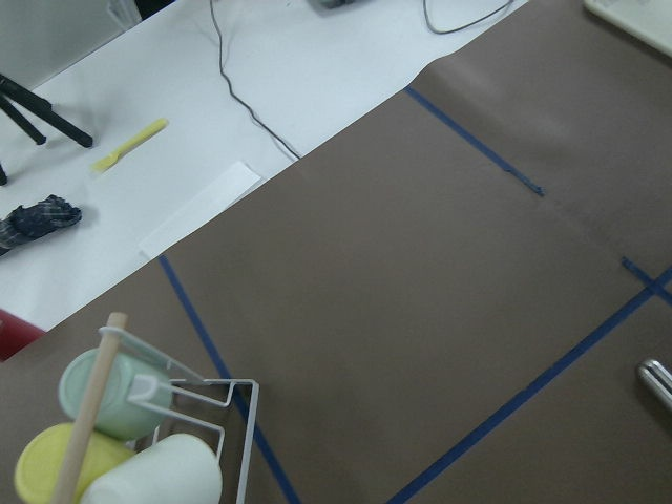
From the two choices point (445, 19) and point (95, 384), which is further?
point (445, 19)

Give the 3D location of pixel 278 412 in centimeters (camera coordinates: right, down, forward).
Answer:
(-5.9, 16.1, 50.0)

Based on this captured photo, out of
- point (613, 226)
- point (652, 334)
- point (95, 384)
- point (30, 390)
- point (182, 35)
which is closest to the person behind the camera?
point (95, 384)

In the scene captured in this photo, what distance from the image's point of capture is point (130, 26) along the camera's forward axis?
1.336 metres

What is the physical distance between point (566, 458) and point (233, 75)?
0.932m

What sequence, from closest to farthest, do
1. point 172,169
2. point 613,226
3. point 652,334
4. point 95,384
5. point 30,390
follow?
point 95,384 < point 652,334 < point 613,226 < point 30,390 < point 172,169

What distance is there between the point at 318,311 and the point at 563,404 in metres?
0.259

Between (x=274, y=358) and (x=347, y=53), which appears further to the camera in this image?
(x=347, y=53)

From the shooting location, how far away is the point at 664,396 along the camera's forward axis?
0.436 m

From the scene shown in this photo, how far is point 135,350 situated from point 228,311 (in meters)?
0.170

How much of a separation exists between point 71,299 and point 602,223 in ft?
2.684

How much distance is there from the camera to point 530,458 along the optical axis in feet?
1.426

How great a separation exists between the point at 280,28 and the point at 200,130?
30.9 cm

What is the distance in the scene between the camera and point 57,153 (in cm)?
104.0

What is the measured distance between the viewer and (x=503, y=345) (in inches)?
19.14

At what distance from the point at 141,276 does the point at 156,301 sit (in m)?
0.047

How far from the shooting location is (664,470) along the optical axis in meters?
0.410

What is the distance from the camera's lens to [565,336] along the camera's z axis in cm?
47.9

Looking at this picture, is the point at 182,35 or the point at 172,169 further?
the point at 182,35

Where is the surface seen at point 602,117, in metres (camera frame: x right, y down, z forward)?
(0.322, -0.167, 0.590)

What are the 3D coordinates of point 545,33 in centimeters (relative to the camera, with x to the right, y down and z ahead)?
(28.9, -30.7, 67.3)

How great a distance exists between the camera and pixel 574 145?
0.580 metres

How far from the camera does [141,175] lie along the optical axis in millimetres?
956
